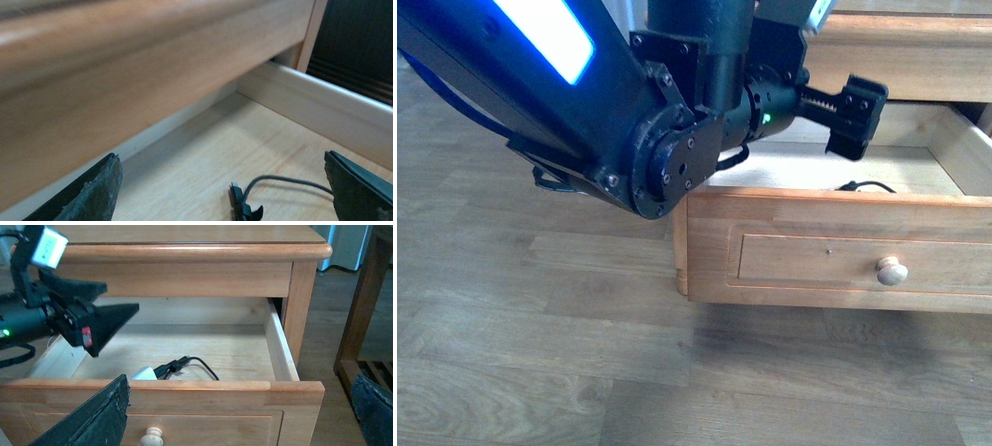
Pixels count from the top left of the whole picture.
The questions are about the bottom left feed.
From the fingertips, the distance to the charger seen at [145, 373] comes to 28.2 centimeters.
